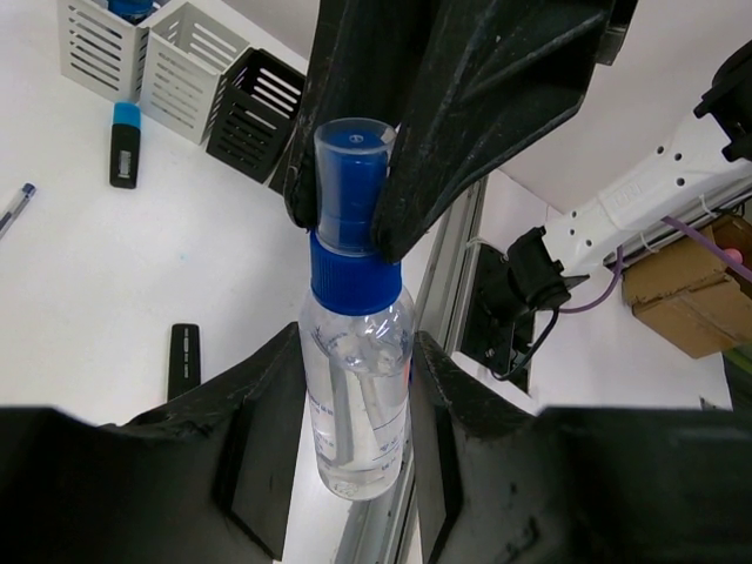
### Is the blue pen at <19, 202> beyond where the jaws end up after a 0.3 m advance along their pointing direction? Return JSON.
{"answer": false}

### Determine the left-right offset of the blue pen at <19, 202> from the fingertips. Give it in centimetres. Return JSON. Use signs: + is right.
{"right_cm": -31.5}

